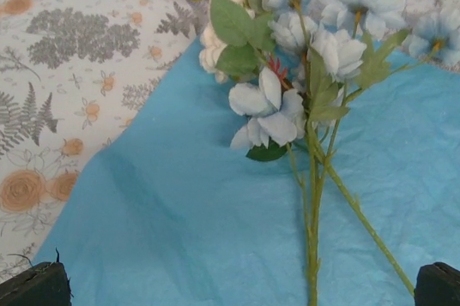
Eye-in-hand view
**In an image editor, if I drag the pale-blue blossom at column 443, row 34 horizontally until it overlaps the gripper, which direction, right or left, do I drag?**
left

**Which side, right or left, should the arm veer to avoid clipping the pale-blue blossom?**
left

